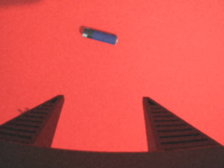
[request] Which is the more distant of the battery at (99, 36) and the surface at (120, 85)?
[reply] the surface at (120, 85)
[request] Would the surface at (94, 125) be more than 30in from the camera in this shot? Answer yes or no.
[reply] no
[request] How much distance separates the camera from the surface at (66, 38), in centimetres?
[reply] 28.1cm
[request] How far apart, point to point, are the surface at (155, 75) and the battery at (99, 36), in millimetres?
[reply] 113mm
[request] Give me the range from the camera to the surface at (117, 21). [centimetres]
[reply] 26.2cm
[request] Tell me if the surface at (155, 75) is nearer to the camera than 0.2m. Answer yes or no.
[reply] no
